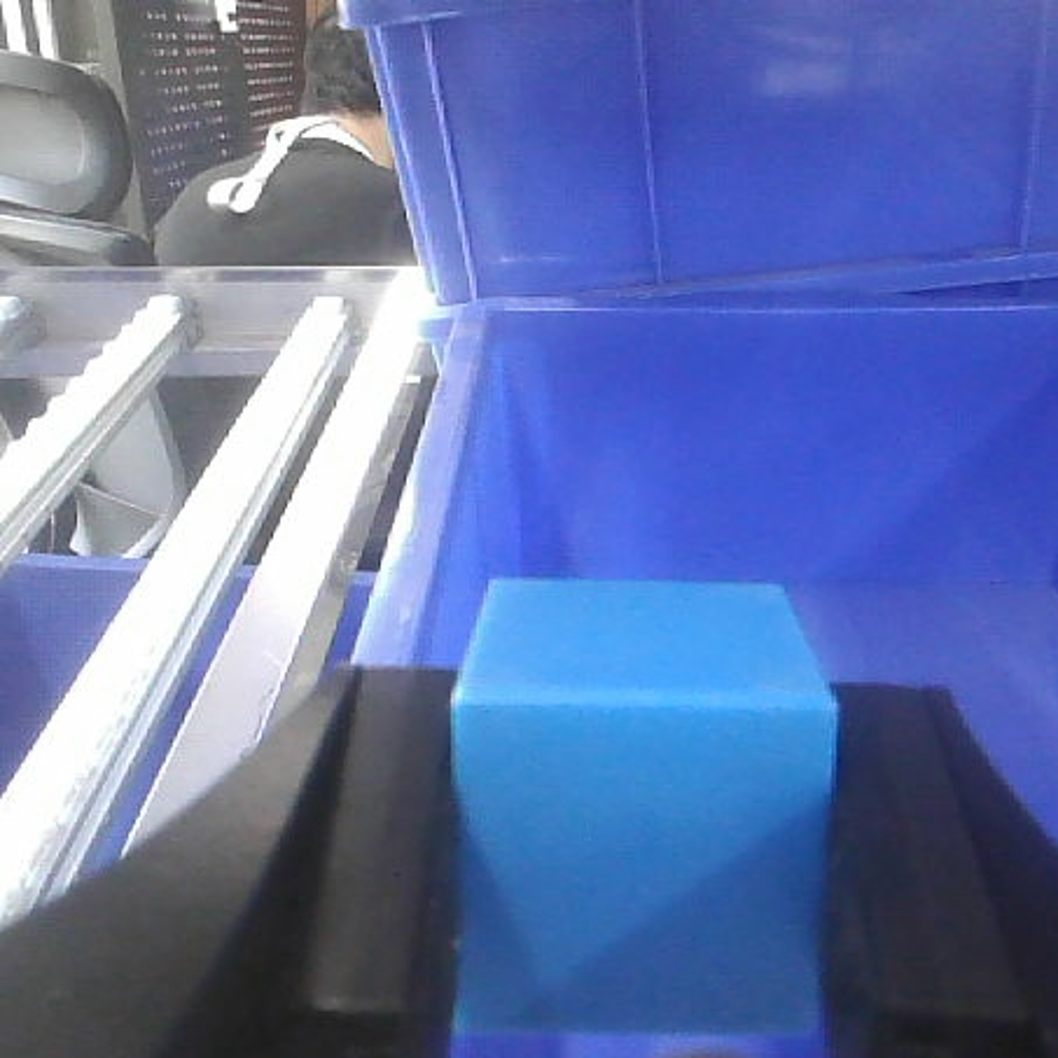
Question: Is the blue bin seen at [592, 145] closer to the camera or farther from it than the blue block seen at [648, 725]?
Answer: farther

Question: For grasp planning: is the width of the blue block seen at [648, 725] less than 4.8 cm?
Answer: Yes

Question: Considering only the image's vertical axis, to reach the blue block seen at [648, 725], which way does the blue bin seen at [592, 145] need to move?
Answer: down

